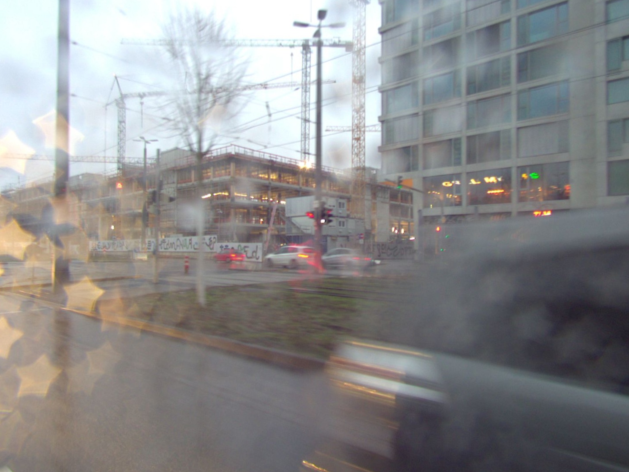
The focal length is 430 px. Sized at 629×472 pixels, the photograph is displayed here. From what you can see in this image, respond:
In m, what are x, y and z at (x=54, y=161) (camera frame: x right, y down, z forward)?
(-7.67, -2.13, 12.38)

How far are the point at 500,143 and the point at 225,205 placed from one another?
4376 cm

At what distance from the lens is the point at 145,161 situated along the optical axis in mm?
44321

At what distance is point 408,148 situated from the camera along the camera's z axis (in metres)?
43.4

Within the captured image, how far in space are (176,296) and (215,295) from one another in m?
1.07

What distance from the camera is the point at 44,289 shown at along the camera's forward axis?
46.7 feet

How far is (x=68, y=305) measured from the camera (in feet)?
33.8

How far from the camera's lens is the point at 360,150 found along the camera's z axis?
7520 centimetres

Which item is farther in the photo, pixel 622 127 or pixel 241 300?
pixel 622 127

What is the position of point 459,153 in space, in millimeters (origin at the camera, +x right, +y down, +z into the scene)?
(13294, -7342, 40144)

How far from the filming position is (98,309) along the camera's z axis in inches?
363

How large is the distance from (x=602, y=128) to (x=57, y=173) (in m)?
34.3

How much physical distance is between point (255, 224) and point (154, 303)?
204 ft

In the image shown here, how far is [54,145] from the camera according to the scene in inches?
485

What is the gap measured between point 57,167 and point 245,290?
21.5 feet

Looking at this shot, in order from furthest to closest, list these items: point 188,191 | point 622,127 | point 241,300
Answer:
point 188,191, point 622,127, point 241,300

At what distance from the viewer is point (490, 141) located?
38.6m

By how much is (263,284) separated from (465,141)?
30.9 metres

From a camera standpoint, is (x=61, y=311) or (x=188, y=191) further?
(x=188, y=191)

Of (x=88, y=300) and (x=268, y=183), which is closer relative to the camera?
(x=88, y=300)

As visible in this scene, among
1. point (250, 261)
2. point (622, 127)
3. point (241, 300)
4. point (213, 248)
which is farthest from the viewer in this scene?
point (213, 248)

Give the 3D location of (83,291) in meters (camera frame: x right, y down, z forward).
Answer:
(-7.07, 1.65, 12.90)

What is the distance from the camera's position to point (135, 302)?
34.5 feet
